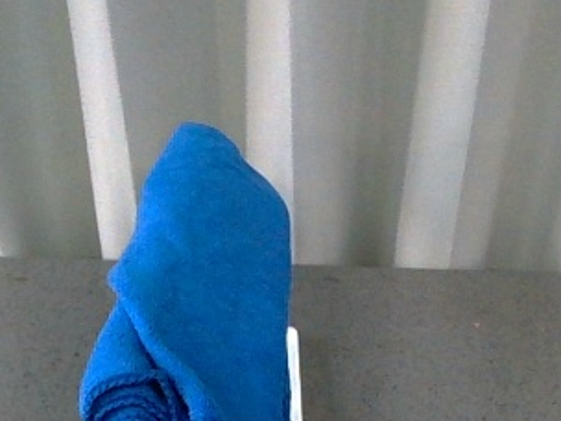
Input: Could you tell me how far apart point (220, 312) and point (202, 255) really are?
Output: 1.6 in
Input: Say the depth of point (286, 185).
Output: 26.1 in
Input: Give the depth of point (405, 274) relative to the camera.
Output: 27.8 in
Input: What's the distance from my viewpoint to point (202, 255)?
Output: 14.9 in
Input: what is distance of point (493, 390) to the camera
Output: 21.2 in
